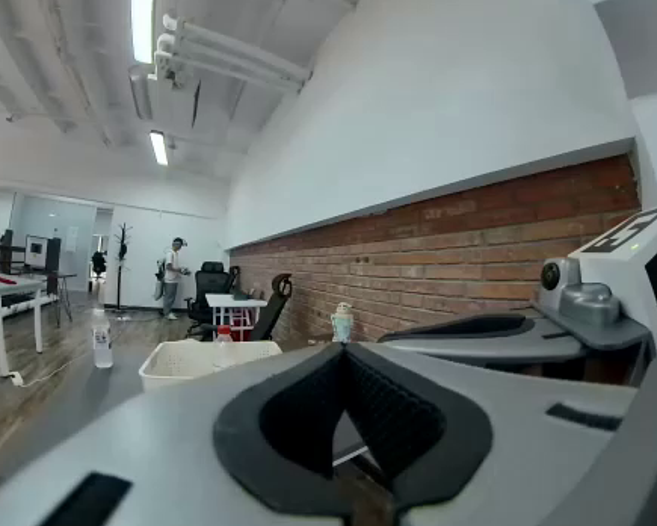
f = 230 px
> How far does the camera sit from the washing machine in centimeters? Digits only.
no washing machine visible
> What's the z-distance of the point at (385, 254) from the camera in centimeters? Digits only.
108
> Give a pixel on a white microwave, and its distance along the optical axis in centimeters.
not visible
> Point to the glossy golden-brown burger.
no glossy golden-brown burger in this image
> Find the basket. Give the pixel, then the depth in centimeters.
(206, 360), 68 cm
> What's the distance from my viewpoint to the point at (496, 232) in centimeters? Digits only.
64
